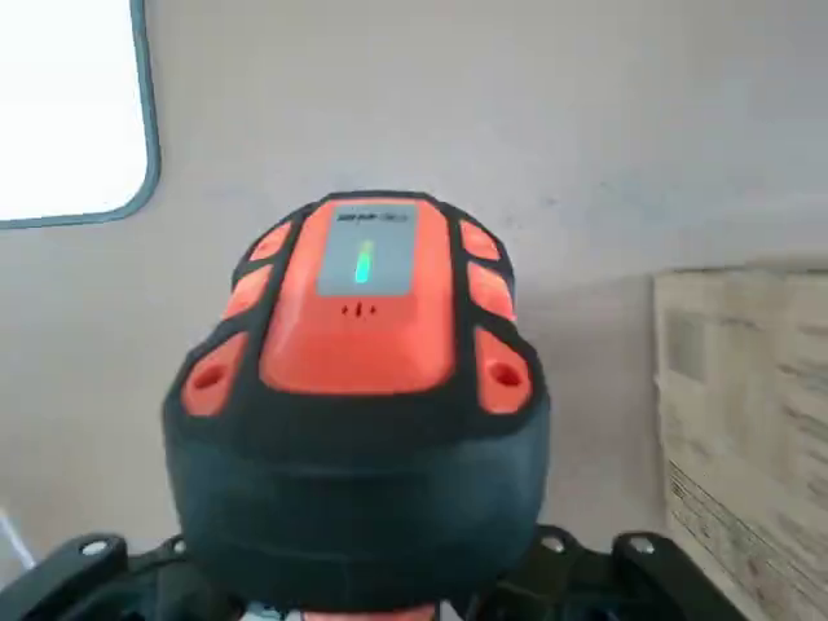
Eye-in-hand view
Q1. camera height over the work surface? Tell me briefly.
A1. The camera is 37.3 cm above the work surface.

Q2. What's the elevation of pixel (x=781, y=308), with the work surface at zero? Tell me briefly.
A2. Pixel (x=781, y=308) is 14.2 cm above the work surface.

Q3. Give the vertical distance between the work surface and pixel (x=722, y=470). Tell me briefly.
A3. Relative to the work surface, the height of pixel (x=722, y=470) is 9.0 cm.

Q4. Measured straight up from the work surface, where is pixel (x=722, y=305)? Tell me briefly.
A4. Relative to the work surface, the height of pixel (x=722, y=305) is 9.5 cm.

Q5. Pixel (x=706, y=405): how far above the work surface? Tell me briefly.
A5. Relative to the work surface, the height of pixel (x=706, y=405) is 7.5 cm.

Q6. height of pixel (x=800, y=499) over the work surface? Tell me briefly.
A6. Pixel (x=800, y=499) is 15.2 cm above the work surface.

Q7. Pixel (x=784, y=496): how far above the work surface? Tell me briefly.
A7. Measured up from the work surface, pixel (x=784, y=496) is at 14.1 cm.

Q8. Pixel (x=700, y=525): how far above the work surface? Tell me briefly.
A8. Measured up from the work surface, pixel (x=700, y=525) is at 6.0 cm.

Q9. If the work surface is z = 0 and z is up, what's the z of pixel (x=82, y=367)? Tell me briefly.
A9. Measured up from the work surface, pixel (x=82, y=367) is at 0.0 cm.

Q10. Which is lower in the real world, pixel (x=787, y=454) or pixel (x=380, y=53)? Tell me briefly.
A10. The one that's lower is pixel (x=380, y=53).

